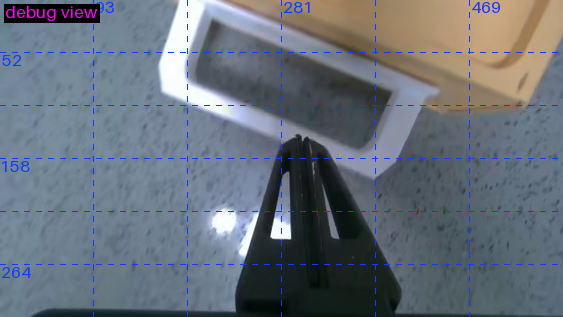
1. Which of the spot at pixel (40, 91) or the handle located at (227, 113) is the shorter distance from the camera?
handle located at (227, 113)
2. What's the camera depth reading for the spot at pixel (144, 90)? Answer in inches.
8
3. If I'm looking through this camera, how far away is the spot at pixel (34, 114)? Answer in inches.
8
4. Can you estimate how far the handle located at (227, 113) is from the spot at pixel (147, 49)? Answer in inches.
4
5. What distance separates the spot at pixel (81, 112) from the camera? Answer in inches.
8
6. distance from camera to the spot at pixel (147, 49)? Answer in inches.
8
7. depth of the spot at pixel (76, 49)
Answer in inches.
8
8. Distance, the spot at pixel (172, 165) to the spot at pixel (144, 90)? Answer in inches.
2
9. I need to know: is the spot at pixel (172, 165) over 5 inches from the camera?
yes
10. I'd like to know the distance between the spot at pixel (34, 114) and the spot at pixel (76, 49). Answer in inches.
2
